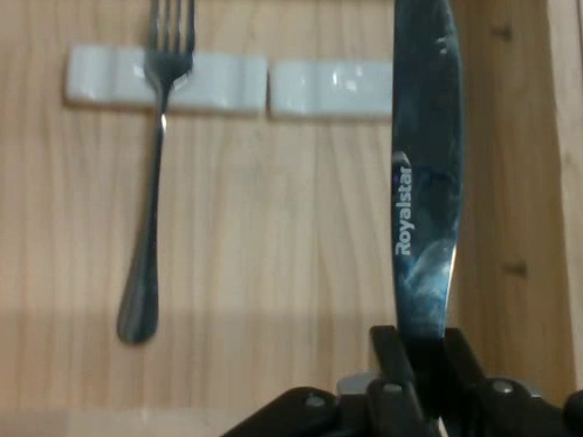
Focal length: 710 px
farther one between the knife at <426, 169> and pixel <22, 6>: pixel <22, 6>
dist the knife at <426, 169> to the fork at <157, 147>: 26.7 cm
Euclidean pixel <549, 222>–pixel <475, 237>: 7.3 cm
